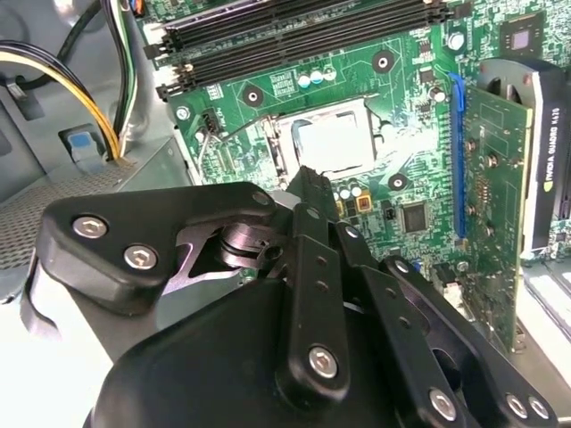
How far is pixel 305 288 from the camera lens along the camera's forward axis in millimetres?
80

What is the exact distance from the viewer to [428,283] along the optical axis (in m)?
0.116

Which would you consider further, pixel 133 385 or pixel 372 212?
pixel 372 212

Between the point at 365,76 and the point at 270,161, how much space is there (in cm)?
7.6

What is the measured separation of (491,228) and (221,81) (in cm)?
16.8

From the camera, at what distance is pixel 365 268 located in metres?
0.101

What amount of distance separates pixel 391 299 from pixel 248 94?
0.154 meters

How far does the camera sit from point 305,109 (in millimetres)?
208

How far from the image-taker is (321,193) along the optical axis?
149 millimetres

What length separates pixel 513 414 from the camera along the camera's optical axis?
7.5 centimetres

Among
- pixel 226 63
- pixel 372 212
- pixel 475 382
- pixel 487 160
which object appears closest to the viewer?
pixel 475 382

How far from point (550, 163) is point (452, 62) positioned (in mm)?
80

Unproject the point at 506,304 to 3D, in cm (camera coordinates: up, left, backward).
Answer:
(-5.1, -12.2, -19.3)

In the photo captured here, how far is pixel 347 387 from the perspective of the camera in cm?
6.2

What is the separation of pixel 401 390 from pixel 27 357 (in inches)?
4.36

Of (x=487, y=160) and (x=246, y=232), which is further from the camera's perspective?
(x=487, y=160)

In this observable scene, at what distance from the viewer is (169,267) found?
0.243 feet

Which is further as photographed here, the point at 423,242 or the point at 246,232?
the point at 423,242

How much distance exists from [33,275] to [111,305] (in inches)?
0.85

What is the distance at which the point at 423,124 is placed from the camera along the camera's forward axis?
211mm

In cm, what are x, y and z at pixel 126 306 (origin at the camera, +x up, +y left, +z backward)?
(-1.9, 3.2, -7.0)

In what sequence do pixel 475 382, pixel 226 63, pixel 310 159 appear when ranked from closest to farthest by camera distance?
1. pixel 475 382
2. pixel 226 63
3. pixel 310 159

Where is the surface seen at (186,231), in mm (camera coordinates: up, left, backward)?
(-5, 25, -90)
